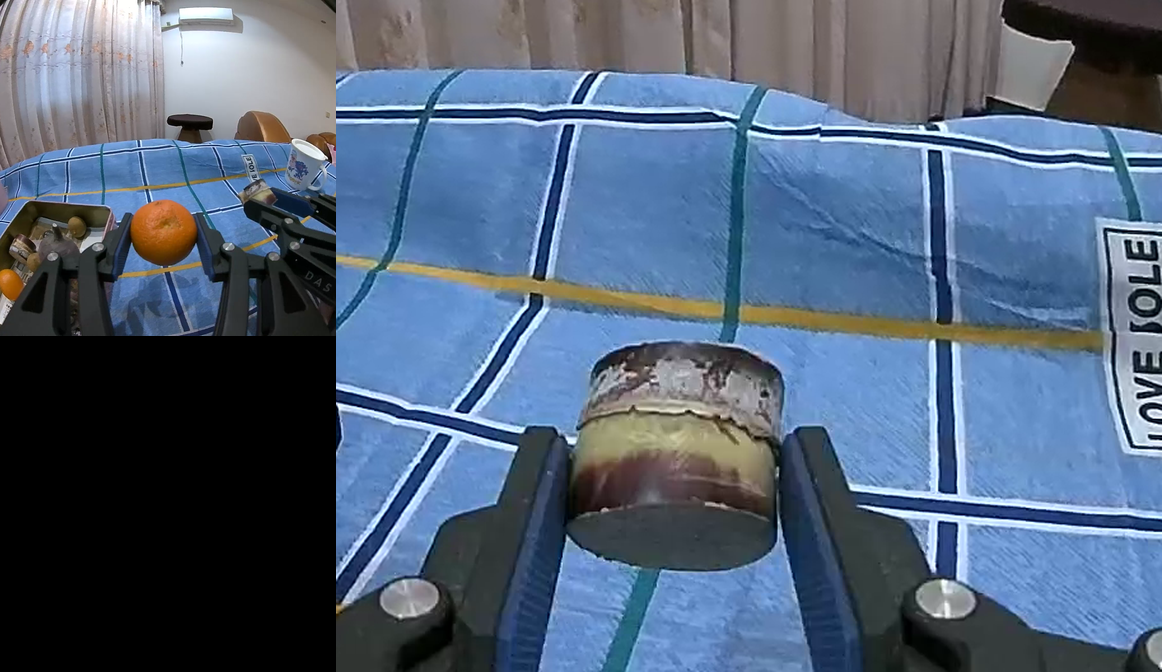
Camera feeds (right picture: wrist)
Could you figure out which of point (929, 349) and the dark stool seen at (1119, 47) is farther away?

the dark stool seen at (1119, 47)

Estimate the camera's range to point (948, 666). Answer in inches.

around 3.0 inches

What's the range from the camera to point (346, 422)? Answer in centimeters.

around 23.8 centimeters

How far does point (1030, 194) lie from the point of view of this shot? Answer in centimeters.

around 27.4 centimeters

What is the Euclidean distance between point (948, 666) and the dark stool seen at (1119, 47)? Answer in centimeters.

around 190.4 centimeters

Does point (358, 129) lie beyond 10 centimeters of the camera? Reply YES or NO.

YES

